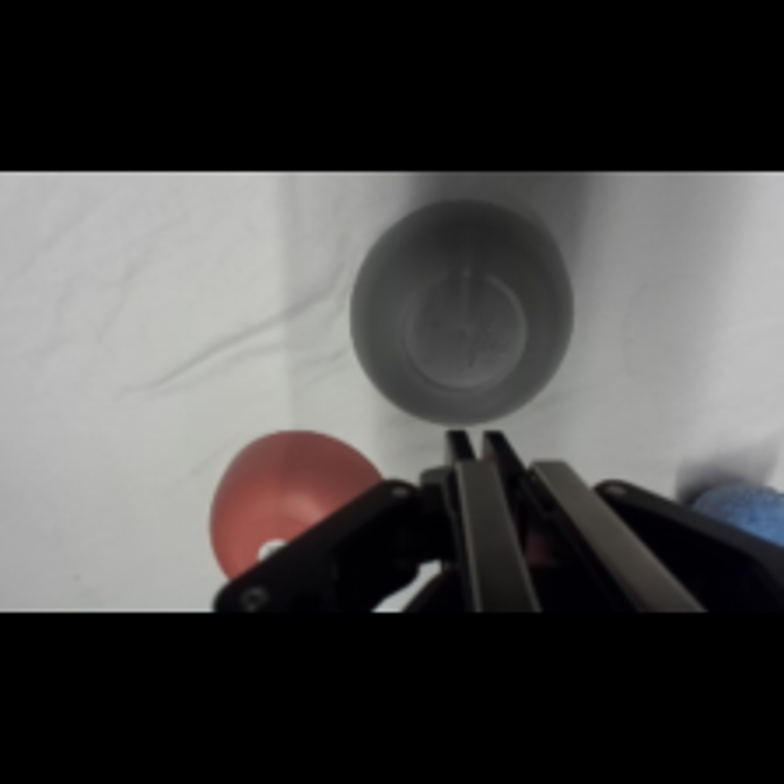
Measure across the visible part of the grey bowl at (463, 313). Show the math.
Actual size: about 15.8 cm
Opposite edges: (351, 315), (572, 315)
Size in pixels = 572 - 351 = 221 px
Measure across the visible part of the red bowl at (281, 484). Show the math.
Actual size: about 13.4 cm
Opposite edges: (210, 532), (341, 445)
Size in pixels = sqrt((341 - 210)^2 + (532 - 445)^2) = 157 px
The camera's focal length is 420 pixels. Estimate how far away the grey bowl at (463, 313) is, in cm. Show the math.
Distance = focal length * actual size / size in pixels = 420 * 15.8 / 221 = 30.0 cm
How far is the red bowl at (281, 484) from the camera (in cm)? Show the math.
Distance = focal length * actual size / size in pixels = 420 * 13.4 / 157 = 35.8 cm
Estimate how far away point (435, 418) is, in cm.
32.9
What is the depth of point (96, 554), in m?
0.458
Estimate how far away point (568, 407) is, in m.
0.361
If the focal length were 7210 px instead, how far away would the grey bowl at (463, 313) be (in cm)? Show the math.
Distance = focal length * actual size / size in pixels = 7210 * 15.8 / 221 = 515.5 cm
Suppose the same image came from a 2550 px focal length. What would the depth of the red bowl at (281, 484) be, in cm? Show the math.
Distance = focal length * actual size / size in pixels = 2550 * 13.4 / 157 = 217.6 cm
